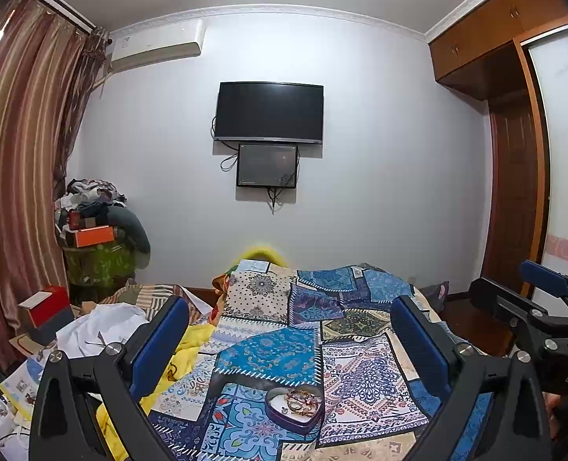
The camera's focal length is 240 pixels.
the patchwork bedspread at <266, 353> depth estimate	49.7 centimeters
point <189, 110>/the purple heart-shaped box at <294, 408> farther from lens	Point <189, 110>
foreground pick, point <329, 229> vs point <187, 407>	Point <187, 407>
more distant: point <283, 182> or point <204, 411>	Point <283, 182>
